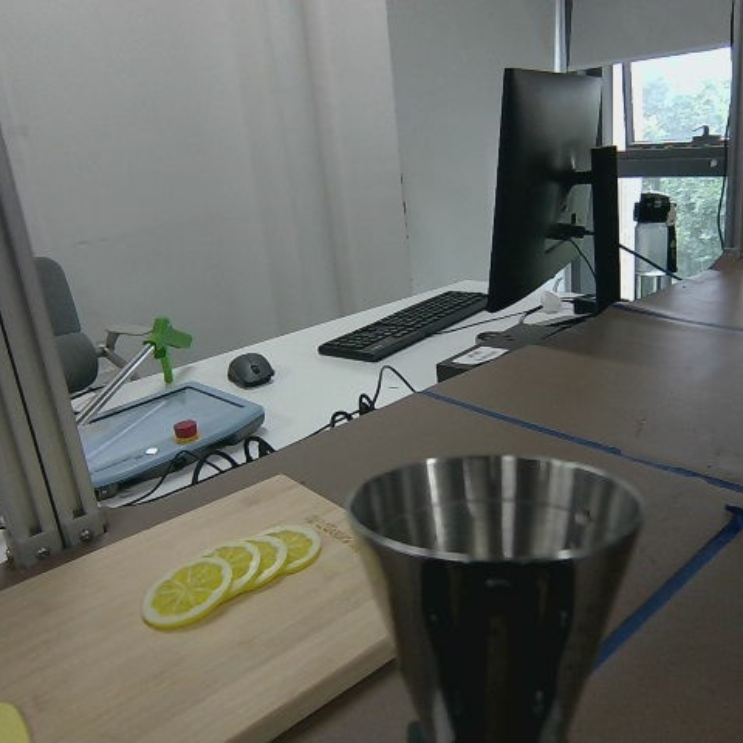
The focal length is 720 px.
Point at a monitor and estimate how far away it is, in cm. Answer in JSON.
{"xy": [550, 166], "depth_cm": 107.8}
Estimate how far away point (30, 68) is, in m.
2.17
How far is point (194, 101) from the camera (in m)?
2.53
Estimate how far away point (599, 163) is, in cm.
112.1
